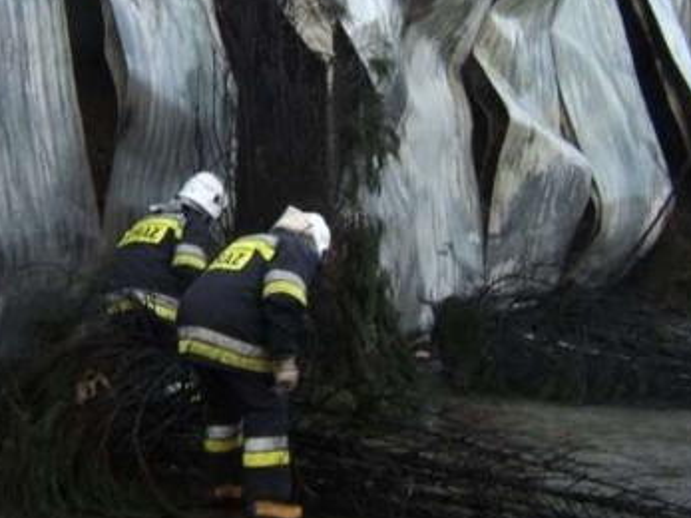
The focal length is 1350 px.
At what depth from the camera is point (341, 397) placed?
225 inches

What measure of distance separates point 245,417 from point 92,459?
1.93ft

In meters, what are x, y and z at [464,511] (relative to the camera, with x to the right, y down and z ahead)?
(0.41, 0.88, 4.94)

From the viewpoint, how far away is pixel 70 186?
5.87 meters

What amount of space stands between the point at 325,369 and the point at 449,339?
1563 mm

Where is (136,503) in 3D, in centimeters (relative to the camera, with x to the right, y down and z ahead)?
(-79, 91, 513)

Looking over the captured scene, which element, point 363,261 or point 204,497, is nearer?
point 204,497

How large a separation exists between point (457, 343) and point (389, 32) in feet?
5.67

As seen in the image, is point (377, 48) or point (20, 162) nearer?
point (20, 162)

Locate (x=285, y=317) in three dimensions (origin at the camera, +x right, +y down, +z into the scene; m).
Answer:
(-0.22, 0.21, 5.01)

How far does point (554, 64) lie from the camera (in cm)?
929

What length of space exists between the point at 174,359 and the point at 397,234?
238 centimetres

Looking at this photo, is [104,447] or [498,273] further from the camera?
[498,273]

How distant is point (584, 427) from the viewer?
674cm

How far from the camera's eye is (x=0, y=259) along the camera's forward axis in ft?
18.0

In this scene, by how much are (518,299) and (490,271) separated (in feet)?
1.62

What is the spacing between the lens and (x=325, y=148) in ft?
21.1

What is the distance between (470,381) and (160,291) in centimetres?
234

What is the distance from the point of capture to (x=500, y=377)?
24.4 feet

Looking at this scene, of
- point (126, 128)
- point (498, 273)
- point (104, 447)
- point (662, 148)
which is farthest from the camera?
point (662, 148)

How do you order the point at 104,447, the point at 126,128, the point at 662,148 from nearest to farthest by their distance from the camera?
the point at 104,447 → the point at 126,128 → the point at 662,148

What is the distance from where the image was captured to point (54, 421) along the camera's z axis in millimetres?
4978

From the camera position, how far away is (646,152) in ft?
32.3
